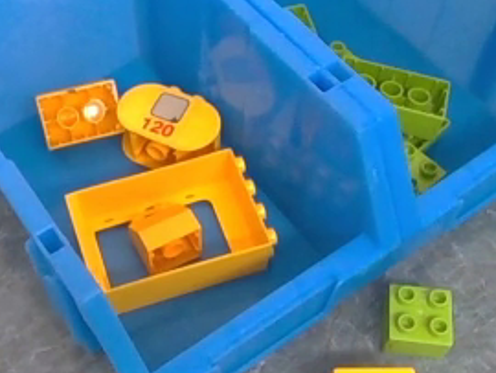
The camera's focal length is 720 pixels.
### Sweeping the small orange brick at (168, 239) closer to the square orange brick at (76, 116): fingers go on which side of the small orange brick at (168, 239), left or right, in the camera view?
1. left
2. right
2.

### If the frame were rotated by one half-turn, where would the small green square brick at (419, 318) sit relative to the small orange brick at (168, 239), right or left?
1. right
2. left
2.

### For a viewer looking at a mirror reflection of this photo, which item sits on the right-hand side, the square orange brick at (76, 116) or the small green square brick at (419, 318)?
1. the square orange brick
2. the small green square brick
1.

